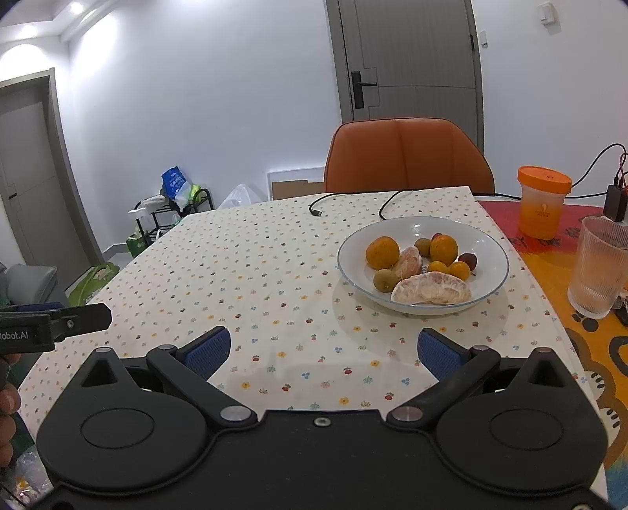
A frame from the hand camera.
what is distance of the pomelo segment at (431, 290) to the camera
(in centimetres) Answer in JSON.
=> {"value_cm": 29.5}
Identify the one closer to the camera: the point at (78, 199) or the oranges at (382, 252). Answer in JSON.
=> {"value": "oranges at (382, 252)"}
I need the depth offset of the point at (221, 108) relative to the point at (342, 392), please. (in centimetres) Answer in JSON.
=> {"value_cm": 143.3}
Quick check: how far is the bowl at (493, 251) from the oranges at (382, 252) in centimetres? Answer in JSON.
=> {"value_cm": 14.4}
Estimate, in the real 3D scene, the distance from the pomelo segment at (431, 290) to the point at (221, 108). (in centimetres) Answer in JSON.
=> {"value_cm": 187.9}
